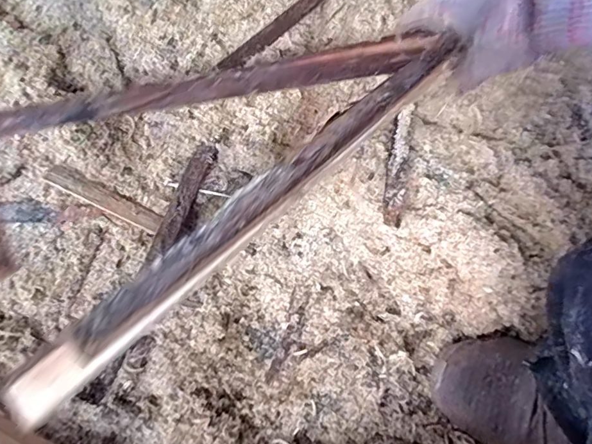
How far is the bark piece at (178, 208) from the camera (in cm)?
41.9
